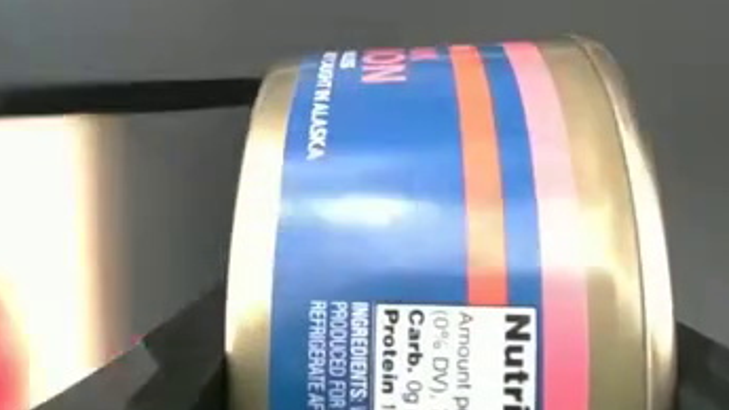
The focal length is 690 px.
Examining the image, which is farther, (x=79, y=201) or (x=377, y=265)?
(x=79, y=201)

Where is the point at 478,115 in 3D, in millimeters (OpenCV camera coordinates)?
(13, -10, 79)

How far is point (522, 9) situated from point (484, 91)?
207 millimetres

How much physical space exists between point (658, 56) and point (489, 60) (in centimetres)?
18.9

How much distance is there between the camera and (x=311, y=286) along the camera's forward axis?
7.3cm

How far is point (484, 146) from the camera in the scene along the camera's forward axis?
7.7 cm

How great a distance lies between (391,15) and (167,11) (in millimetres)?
144

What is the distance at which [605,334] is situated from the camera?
0.070 meters

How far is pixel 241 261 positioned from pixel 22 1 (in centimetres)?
45.5

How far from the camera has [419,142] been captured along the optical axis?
78 millimetres

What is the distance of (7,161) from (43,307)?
49mm

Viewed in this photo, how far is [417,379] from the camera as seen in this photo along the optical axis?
0.233 feet

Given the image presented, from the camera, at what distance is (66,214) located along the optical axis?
0.691 feet

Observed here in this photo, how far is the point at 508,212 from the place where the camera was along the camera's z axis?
2.90 inches

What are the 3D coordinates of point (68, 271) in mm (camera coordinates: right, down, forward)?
(-94, 21, 213)

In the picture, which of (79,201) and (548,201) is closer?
(548,201)

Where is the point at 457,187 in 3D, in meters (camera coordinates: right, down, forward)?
(0.010, -0.002, 0.075)

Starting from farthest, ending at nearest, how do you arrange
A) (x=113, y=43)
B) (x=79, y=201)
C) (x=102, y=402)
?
(x=113, y=43), (x=79, y=201), (x=102, y=402)

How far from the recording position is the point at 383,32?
307 millimetres

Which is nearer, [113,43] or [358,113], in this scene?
[358,113]

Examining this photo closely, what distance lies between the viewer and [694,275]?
25.3cm

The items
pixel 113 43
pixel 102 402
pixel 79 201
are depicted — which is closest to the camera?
pixel 102 402
